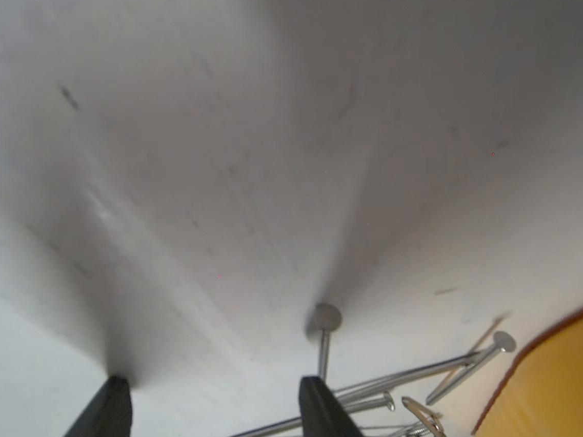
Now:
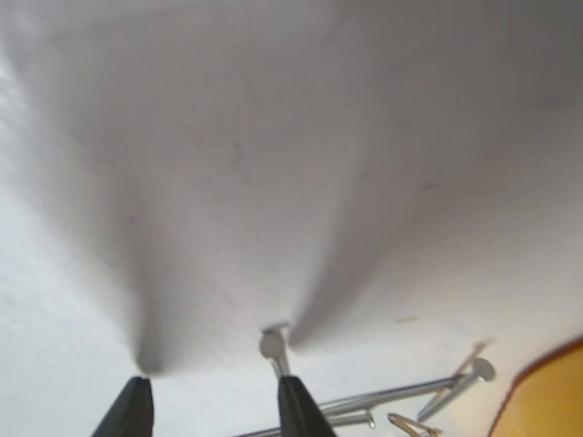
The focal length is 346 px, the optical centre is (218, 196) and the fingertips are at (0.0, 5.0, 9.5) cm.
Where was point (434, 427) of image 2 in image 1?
[436, 411]
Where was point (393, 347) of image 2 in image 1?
[427, 322]
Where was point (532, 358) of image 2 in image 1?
[540, 330]
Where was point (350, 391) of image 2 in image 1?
[374, 373]
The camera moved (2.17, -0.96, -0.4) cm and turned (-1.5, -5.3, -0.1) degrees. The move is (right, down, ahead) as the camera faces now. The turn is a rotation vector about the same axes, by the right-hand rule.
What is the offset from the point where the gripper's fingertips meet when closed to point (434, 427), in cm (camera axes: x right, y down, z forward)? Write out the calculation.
Match in image 1: (436, 411)
Lens distortion: small
Corrected for the turn = (436, 411) rotated by (1.5, 5.3, 0.1) degrees = (479, 413)
Shift in x = 479 − 434 = 45 px
Pixels from centre = 479 − 218 = 261 px
Depth = (focal length × move right − pixels from centre × move ahead) / shift = (346 × 2.17 − 261 × (-0.4)) / 45 = (750.82 − (-104.4)) / 45 = 855.22 / 45 = 19.0 cm
Right of the camera ≈ 11.9 cm
Down from the camera ≈ 11.9 cm
Offset = (right, down, depth) − fingertips = (11.9, 11.9, 19.0) − (0.0, 5.0, 9.5) = (11.9, 6.9, 9.5) cm
Between the fingers? no
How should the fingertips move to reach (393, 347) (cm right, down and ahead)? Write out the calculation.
Match in image 1: (427, 322)
Lens distortion: small
Corrected for the turn = (427, 322) rotated by (1.5, 5.3, 0.1) degrees = (471, 320)
Shift in x = 471 − 393 = 78 px
Pixels from centre = 471 − 218 = 253 px
Depth = (focal length × move right − pixels from centre × move ahead) / shift = (346 × 2.17 − 253 × (-0.4)) / 78 = (750.82 − (-101.2)) / 78 = 852.02 / 78 = 10.9 cm
Right of the camera ≈ 5.5 cm
Down from the camera ≈ 4.5 cm
Offset = (right, down, depth) − fingertips = (5.5, 4.5, 10.9) − (0.0, 5.0, 9.5) = (5.5, -0.5, 1.4) cm
Between the fingers? no
